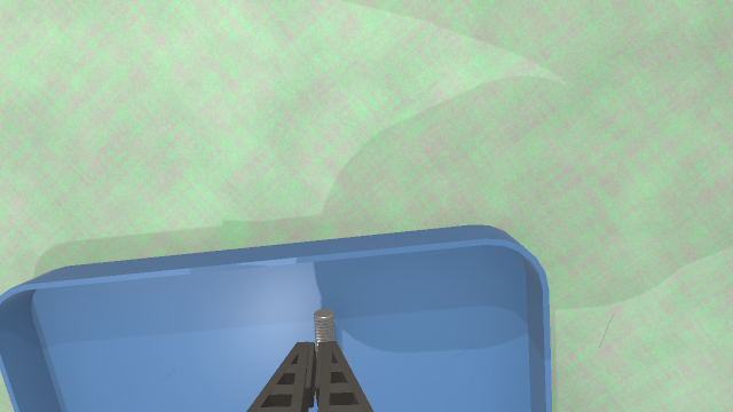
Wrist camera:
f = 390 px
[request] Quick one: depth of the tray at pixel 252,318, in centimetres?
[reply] 16 cm
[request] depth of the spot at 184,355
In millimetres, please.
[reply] 164 mm
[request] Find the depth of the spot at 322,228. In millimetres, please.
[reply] 153 mm
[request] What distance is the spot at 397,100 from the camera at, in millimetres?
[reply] 142 mm
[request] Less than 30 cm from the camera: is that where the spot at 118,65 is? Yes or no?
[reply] Yes
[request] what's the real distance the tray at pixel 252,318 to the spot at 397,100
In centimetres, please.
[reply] 10 cm
